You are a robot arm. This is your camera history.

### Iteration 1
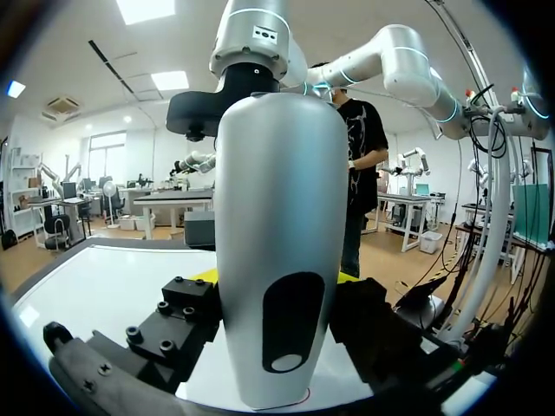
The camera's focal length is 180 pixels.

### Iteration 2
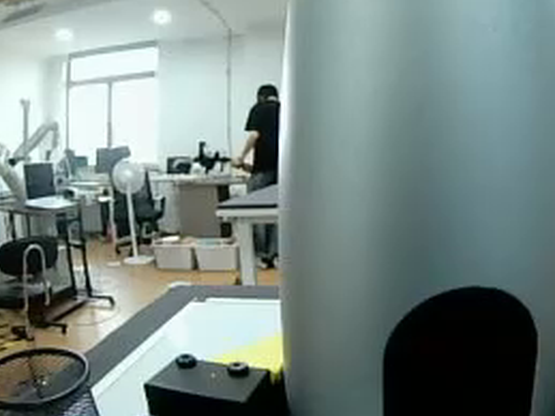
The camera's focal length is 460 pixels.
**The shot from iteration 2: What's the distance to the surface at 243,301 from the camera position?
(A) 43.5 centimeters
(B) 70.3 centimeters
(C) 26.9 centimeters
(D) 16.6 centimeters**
(B)

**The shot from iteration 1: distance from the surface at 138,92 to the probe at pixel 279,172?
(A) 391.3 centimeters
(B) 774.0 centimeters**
(A)

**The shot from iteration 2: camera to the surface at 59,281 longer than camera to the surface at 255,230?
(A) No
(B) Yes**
(A)

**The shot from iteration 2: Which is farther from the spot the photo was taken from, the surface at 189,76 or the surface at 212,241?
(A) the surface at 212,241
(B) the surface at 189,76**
(B)

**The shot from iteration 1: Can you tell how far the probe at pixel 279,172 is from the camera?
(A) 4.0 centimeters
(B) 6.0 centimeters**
(B)

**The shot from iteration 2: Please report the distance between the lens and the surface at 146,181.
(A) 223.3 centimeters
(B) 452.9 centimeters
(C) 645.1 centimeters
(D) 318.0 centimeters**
(B)

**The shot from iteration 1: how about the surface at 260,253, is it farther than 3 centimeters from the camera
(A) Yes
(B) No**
(A)

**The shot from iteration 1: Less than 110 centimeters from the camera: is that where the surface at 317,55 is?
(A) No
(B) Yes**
(A)

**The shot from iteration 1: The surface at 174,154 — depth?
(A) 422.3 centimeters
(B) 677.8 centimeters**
(A)

